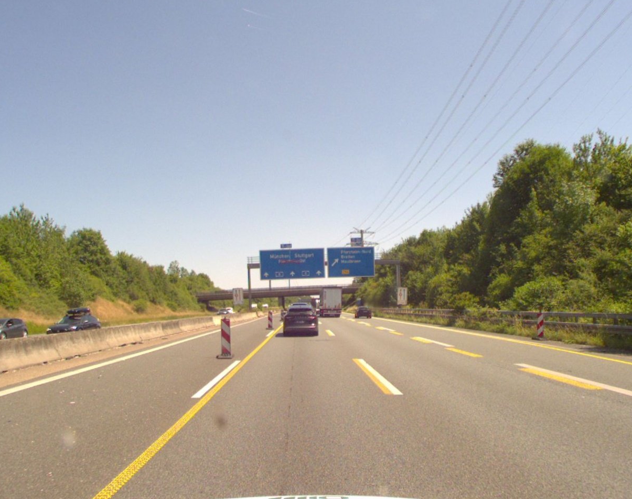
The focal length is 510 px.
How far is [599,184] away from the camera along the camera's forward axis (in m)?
33.9

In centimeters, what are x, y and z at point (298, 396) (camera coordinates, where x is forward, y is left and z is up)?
(836, 30, -245)

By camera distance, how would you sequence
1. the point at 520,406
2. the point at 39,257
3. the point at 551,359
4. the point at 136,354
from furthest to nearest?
the point at 39,257 > the point at 136,354 > the point at 551,359 > the point at 520,406

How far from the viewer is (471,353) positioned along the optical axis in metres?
15.8

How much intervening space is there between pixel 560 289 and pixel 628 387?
765 inches

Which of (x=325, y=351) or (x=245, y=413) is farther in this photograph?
(x=325, y=351)

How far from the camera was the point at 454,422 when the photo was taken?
6.44 m

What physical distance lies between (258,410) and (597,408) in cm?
496

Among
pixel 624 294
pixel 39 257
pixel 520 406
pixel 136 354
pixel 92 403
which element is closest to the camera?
pixel 520 406

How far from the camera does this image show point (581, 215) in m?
30.2

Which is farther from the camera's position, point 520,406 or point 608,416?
point 520,406

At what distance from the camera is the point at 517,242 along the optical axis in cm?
4274

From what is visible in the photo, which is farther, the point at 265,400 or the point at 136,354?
the point at 136,354

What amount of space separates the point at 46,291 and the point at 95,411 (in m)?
63.3

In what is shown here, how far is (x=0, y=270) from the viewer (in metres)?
54.4

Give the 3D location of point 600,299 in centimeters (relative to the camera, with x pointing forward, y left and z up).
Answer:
(2336, -1289, -230)

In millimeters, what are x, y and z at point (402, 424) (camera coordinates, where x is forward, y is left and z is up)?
(6392, -1105, -2239)

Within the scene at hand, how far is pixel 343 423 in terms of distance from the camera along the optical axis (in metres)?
6.51

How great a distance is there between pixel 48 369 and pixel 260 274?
59438 mm

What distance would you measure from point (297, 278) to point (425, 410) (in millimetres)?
65599

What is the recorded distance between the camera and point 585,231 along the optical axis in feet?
97.9

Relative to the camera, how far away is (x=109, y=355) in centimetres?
1620

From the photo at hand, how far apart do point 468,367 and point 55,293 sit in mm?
66756
